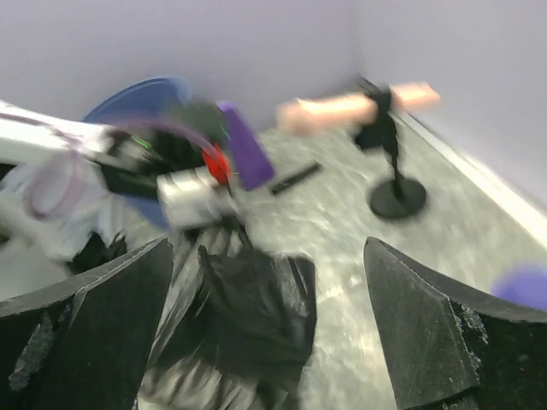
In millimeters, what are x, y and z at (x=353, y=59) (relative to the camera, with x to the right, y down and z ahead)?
(200, -392, 911)

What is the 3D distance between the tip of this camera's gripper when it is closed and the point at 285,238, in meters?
0.532

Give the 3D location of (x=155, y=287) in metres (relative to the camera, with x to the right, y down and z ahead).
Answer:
(-0.049, 0.033, 0.130)

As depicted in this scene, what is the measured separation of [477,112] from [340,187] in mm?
288

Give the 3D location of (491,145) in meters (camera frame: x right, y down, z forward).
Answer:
(0.387, -0.105, 0.607)

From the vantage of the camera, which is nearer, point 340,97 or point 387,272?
point 387,272

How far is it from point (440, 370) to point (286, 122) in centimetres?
42.1

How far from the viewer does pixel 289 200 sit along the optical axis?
0.738 metres

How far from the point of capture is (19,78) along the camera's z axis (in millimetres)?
678

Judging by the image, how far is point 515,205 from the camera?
58.6cm

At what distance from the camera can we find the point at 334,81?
93.7cm

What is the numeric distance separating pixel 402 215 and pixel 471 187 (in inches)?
5.75

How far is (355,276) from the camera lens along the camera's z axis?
1.919 feet

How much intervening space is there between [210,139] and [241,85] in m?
0.588

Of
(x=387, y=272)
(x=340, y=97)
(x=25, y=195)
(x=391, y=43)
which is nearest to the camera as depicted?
(x=387, y=272)

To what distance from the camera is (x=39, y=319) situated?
0.069 meters

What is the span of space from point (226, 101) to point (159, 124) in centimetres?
56.2

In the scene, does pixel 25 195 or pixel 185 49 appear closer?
pixel 25 195

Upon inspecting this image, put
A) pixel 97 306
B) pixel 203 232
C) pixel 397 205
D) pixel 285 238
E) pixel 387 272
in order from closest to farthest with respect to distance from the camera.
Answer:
pixel 97 306, pixel 387 272, pixel 203 232, pixel 397 205, pixel 285 238

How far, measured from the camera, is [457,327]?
72 mm

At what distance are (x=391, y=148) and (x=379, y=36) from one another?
39.7 cm

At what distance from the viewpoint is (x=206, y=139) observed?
309 millimetres

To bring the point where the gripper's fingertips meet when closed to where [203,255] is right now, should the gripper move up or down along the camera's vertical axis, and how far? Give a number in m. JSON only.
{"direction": "down", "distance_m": 0.033}

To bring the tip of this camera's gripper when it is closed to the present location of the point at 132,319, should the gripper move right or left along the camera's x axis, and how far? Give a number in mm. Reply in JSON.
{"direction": "left", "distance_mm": 43}

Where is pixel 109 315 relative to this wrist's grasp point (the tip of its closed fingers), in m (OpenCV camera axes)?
(-0.044, 0.014, -0.053)

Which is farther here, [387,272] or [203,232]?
[203,232]

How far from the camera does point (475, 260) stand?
21.38 inches
